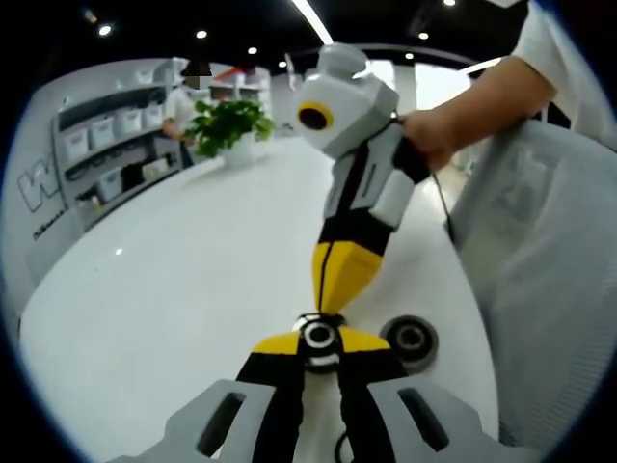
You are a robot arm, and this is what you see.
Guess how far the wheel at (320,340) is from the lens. Approx. 115 millimeters
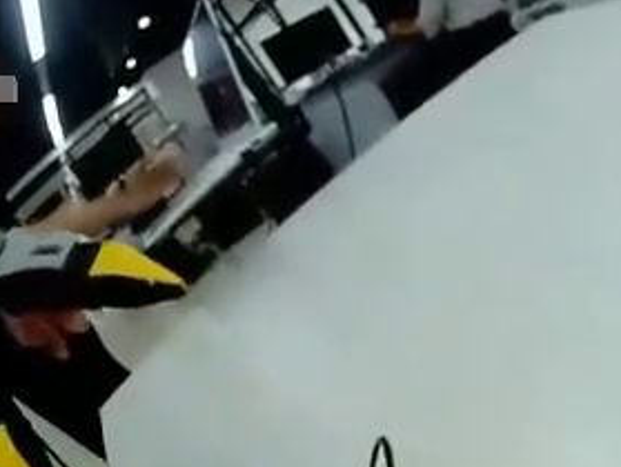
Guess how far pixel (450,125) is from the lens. Approx. 609 millimeters
